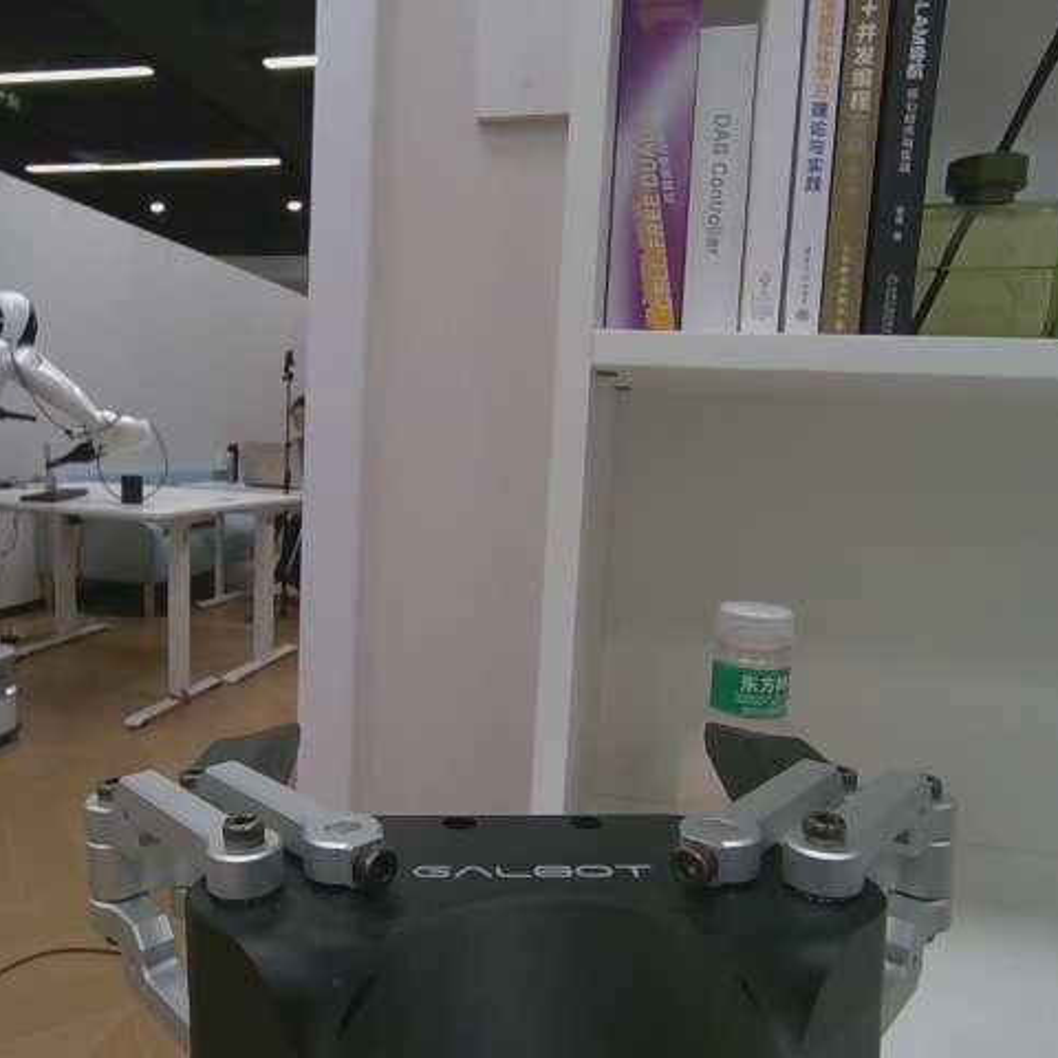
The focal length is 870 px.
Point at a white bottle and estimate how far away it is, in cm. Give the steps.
Location: (752, 649)
Edges: (709, 701), (788, 721)
Span in the image = √((788 - 709)² + (721 - 701)²) = 81 px
Physical span ≈ 4.3 cm
Distance = focal length × physical span / span in the image = 870 × 4.3 / 81 = 46.2 cm
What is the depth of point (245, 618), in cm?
466.5
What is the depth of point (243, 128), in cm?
612.1
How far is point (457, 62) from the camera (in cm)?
69.1
